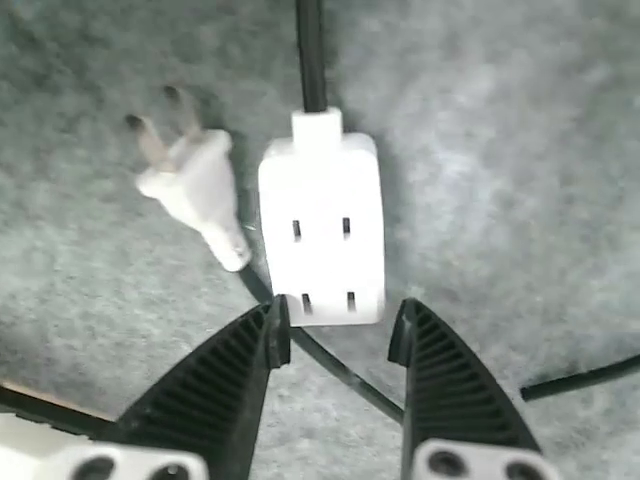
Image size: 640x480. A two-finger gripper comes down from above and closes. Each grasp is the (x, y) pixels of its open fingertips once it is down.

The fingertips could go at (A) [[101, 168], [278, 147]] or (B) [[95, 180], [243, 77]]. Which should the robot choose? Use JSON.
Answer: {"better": "B", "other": "blocked"}

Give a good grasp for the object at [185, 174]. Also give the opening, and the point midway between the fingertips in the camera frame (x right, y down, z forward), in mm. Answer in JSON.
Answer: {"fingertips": [[124, 237], [249, 49]], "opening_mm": 65, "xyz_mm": [-39, -22, 116]}

